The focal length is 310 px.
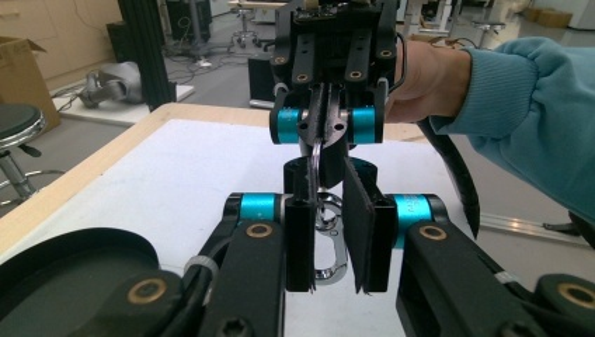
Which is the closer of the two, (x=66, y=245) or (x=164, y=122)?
(x=66, y=245)

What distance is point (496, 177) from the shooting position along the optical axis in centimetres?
146.1

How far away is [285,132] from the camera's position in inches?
5.31

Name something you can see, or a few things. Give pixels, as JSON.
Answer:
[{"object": "silver carabiner", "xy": [326, 238]}]

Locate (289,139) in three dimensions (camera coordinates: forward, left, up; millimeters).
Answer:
(137, 4, 13)

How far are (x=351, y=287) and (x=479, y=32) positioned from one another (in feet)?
12.966

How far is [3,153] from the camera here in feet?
3.399

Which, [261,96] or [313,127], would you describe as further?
[261,96]

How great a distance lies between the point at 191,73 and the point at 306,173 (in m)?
3.015

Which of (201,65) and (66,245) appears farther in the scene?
(201,65)

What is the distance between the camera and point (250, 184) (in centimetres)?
42.8

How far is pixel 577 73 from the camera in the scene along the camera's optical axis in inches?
9.14

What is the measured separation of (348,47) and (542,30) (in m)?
4.487

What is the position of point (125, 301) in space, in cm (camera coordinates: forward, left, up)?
(5.2, 3.0, -2.3)

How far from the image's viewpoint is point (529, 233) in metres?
1.158

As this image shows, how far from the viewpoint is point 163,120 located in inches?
24.86

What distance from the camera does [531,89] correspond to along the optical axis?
0.245m

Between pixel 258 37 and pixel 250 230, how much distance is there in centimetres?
411.2
